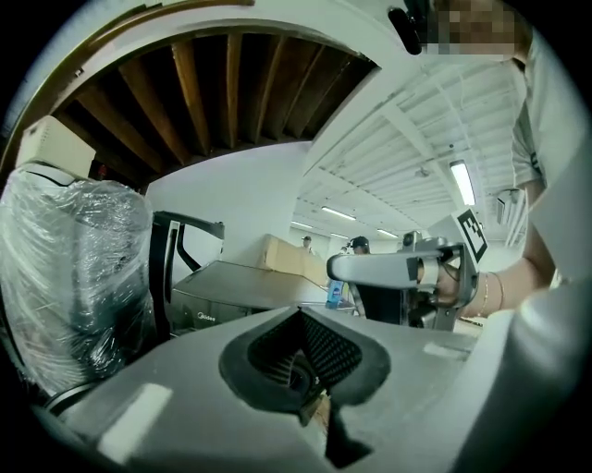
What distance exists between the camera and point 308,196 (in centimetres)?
350.2

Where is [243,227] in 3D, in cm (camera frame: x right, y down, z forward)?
(-56.1, -11.1, 141.2)

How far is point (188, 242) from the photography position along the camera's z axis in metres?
0.822

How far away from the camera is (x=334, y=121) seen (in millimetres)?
1144

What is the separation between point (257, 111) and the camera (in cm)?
90.6

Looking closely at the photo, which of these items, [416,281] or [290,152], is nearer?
[416,281]

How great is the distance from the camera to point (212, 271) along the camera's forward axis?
1.731 feet

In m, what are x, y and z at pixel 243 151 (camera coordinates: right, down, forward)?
(-0.595, -0.977, 1.352)

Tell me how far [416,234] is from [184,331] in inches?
20.75

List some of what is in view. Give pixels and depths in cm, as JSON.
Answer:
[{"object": "machine", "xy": [241, 282], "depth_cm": 50.0}]

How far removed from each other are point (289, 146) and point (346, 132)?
0.693 meters

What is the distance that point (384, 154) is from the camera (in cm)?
160.8

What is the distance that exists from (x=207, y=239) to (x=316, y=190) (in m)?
2.690

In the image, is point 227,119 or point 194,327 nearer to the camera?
point 194,327

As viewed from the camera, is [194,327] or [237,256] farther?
[237,256]

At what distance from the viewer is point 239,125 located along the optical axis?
3.548ft

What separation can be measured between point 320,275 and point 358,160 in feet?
6.149

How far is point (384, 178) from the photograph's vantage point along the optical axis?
213.7 cm
